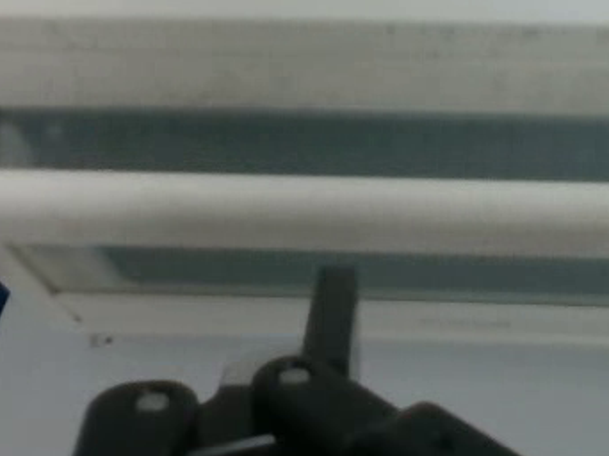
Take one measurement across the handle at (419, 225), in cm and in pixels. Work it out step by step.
Actual size ~ 2.2 cm
Edges: (419, 253), (421, 180)
Size in pixels = sqrt((421 - 419)**2 + (253 - 180)**2) = 73 px
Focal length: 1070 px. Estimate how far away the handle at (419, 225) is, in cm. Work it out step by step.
Distance from the camera = focal length * actual size / size in pixels = 1070 * 2.2 / 73 = 32.2 cm
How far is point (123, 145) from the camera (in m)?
0.37
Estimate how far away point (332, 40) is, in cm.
32.1
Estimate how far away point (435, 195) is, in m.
0.30
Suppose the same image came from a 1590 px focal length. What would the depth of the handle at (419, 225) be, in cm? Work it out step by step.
Distance from the camera = focal length * actual size / size in pixels = 1590 * 2.2 / 73 = 47.9 cm
